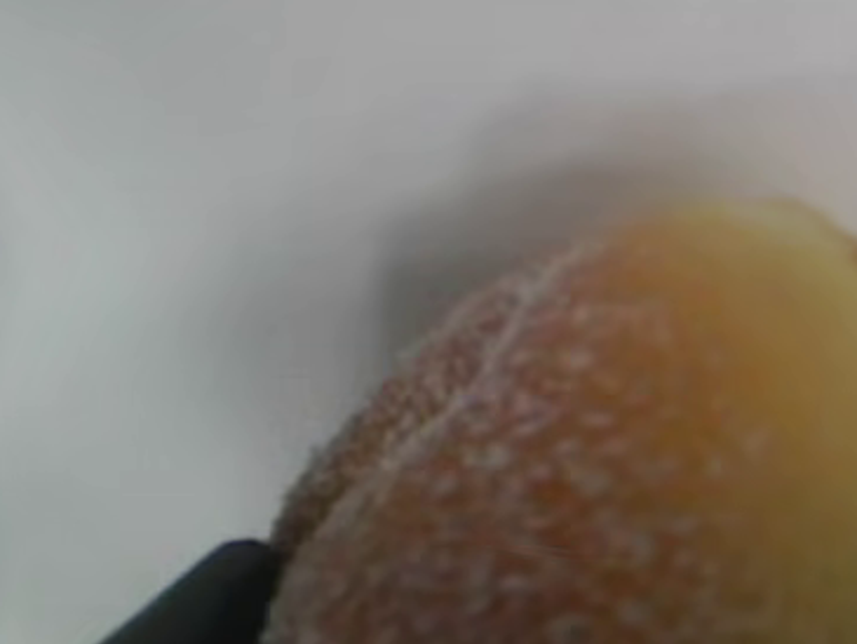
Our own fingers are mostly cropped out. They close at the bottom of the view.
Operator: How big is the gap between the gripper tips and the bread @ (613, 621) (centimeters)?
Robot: Approximately 4.0 centimeters
